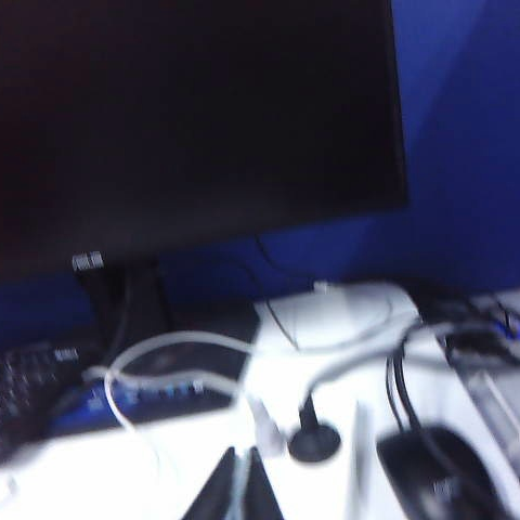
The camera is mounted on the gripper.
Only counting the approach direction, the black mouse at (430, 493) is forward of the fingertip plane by 12.5cm.
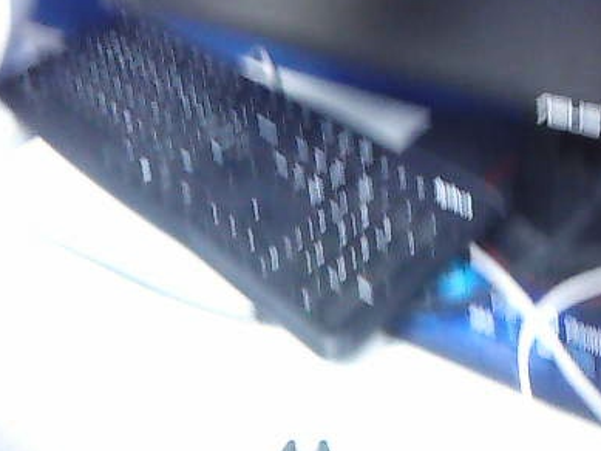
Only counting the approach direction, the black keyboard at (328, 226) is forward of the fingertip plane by 28.7cm.
